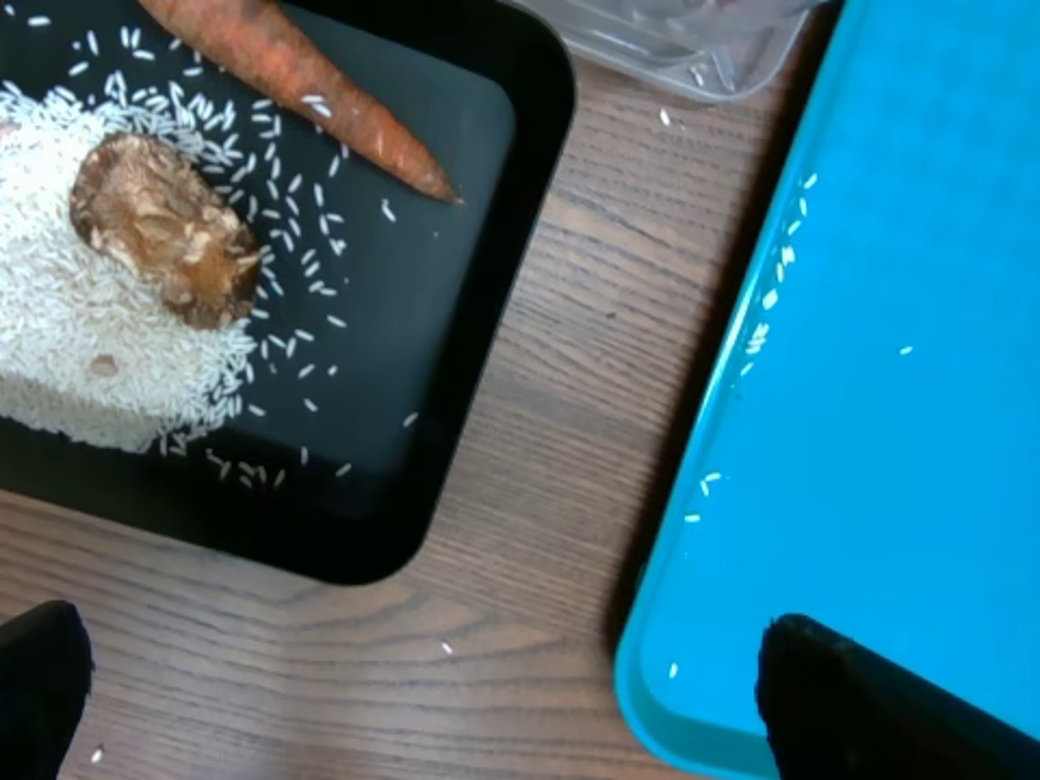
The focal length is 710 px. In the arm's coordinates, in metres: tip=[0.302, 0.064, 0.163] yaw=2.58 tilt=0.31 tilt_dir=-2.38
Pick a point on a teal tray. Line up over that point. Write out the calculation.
Teal tray: at (902, 391)
Where the gripper would land: (389, 414)
Gap right in the picture: about 0.202 m
Gap up in the picture: about 0.008 m
Picture right, in the arm's axes = (cos(yaw), sin(yaw)) = (cos(2.58), sin(2.58)) = (-0.846, 0.533)
Picture up, in the arm's axes = (-sin(yaw), cos(yaw)) = (-0.533, -0.846)
Move = gap right * picture right + gap up * picture up = 0.202 * (-0.846, 0.533) + 0.008 * (-0.533, -0.846) = (-0.175, 0.101) m
Goal = tip + move = (0.302, 0.064) + (-0.175, 0.101) = (0.127, 0.165) m
Length of the move = sqrt((-0.175)^2 + 0.101^2) = 0.202 m
Lined up before the move (within 0.02 m)? 0.202 >= 0.02, so no
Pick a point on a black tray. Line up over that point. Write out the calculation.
Black tray: at (447, 261)
Where the gripper would land: (389, 414)
Gap right in the picture: about 0.021 m
Gap up in the picture: about 0.056 m
Picture right, in the arm's axes = (cos(yaw), sin(yaw)) = (cos(2.58), sin(2.58)) = (-0.846, 0.533)
Picture up, in the arm's axes = (-sin(yaw), cos(yaw)) = (-0.533, -0.846)
Move = gap right * picture right + gap up * picture up = 0.021 * (-0.846, 0.533) + 0.056 * (-0.533, -0.846) = (-0.048, -0.036) m
Goal = tip + move = (0.302, 0.064) + (-0.048, -0.036) = (0.254, 0.028) m
Length of the move = sqrt((-0.048)^2 + (-0.036)^2) = 0.060 m
Lined up before the move (within 0.02 m)? 0.060 >= 0.02, so no
